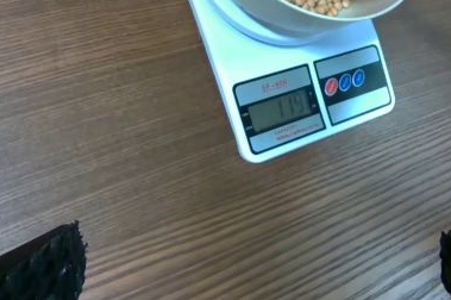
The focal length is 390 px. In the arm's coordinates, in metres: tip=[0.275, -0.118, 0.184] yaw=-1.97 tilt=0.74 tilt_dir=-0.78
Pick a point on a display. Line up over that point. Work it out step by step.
Display: at (286, 108)
Going straight down, the gripper lands at: (181, 213)
Gap right in the picture ≈ 0.074 m
Gap up in the picture ≈ 0.080 m
Picture right, in the arm's axes = (cos(yaw), sin(yaw)) = (cos(-1.97), sin(-1.97)) = (-0.389, -0.921)
Picture up, in the arm's axes = (-sin(yaw), cos(yaw)) = (0.921, -0.389)
Move = gap right × picture right + gap up × picture up = 0.074 × (-0.389, -0.921) + 0.080 × (0.921, -0.389) = (0.045, -0.099) m
Target = tip + move = (0.275, -0.118) + (0.045, -0.099) = (0.320, -0.217) m
Distance to move = √(0.045² + (-0.099)²) = 0.109 m
Lined up before the move (within 0.02 m)? 0.109 ≥ 0.02, so no
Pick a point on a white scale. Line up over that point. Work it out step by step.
White scale: at (307, 91)
Going straight down, the gripper lands at: (181, 213)
Gap right in the picture ≈ 0.092 m
Gap up in the picture ≈ 0.096 m
Picture right, in the arm's axes = (cos(yaw), sin(yaw)) = (cos(-1.97), sin(-1.97)) = (-0.389, -0.921)
Picture up, in the arm's axes = (-sin(yaw), cos(yaw)) = (0.921, -0.389)
Move = gap right × picture right + gap up × picture up = 0.092 × (-0.389, -0.921) + 0.096 × (0.921, -0.389) = (0.053, -0.122) m
Target = tip + move = (0.275, -0.118) + (0.053, -0.122) = (0.328, -0.240) m
Distance to move = √(0.053² + (-0.122)²) = 0.133 m
Lined up before the move (within 0.02 m)? 0.133 ≥ 0.02, so no
